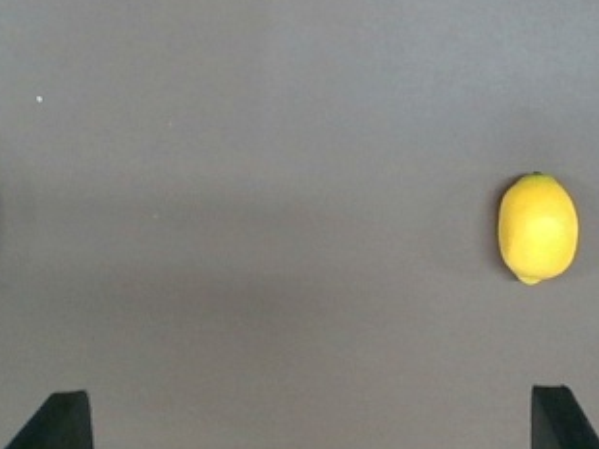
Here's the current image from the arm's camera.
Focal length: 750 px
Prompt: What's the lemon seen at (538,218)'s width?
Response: 6.3 centimetres

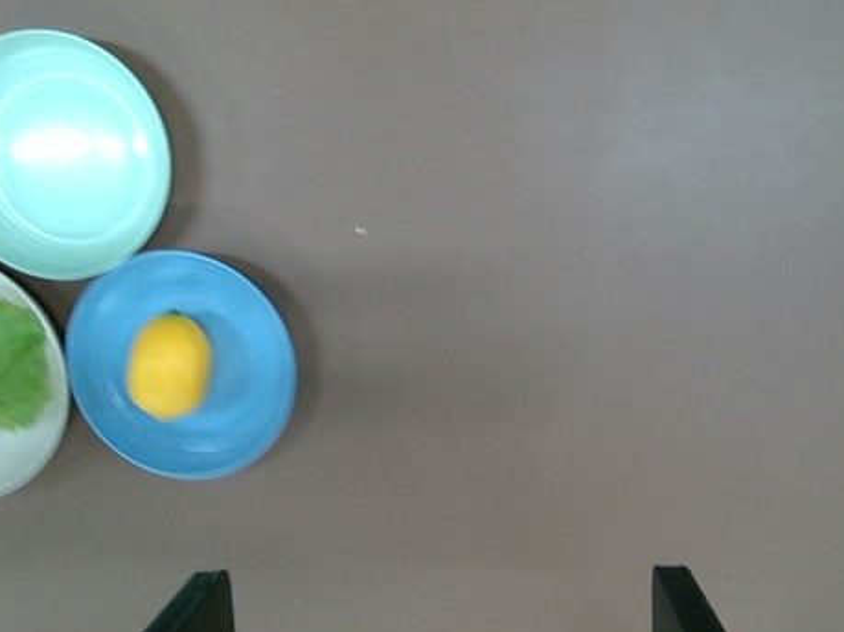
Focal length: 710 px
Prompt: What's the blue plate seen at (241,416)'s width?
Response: 19.5 centimetres

